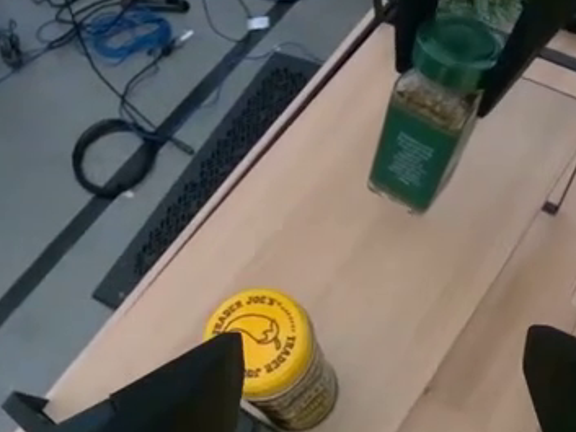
### With the photo rotated by two full turns, is the green-lidded jar at (433,108) to the right or left of the yellow-lidded jar at (291,377)?
Right.

### If the yellow-lidded jar at (291,377) were pushed straight toward the green-lidded jar at (433,108), which way would it move from the camera's view, left or right?
Right.

